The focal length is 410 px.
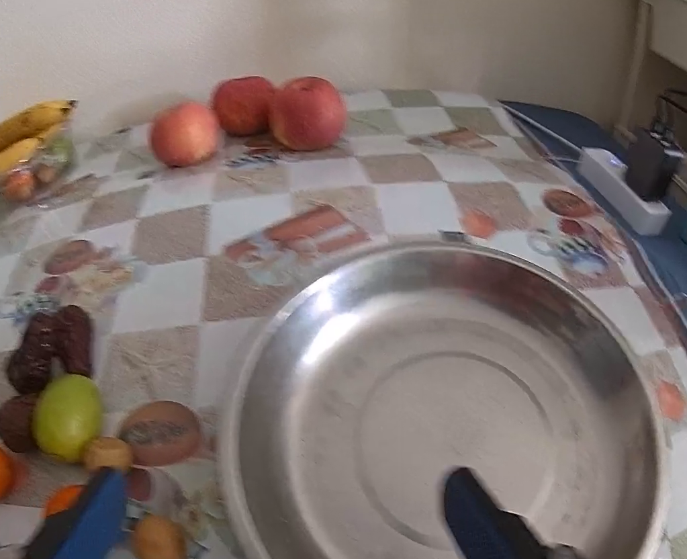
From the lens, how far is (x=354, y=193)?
1.061ft

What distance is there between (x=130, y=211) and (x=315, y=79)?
8.40 inches

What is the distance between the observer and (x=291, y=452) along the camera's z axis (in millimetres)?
182

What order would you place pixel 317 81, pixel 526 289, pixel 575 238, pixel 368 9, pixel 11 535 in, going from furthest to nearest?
1. pixel 368 9
2. pixel 317 81
3. pixel 575 238
4. pixel 526 289
5. pixel 11 535

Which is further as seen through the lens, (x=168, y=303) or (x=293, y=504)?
(x=168, y=303)

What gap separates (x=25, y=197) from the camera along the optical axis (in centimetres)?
37.0

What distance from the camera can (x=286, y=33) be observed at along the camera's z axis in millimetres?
446

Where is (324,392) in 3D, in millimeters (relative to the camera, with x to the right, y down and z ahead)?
(-9, 58, 208)

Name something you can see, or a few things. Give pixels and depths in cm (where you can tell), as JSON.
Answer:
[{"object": "power strip", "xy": [626, 191]}, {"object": "empty steel bowl", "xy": [538, 326], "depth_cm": 23.3}]

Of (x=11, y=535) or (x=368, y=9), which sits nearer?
(x=11, y=535)

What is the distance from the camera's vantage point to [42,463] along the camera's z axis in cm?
16.9

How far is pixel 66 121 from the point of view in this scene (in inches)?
15.92

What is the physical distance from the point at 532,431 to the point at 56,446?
0.815ft

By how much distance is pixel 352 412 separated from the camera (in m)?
0.201

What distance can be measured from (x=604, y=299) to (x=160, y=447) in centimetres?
30.8

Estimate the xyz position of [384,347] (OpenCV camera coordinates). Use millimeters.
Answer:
(23, 37, 229)

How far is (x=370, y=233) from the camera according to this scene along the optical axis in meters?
0.293

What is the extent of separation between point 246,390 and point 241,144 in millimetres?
315
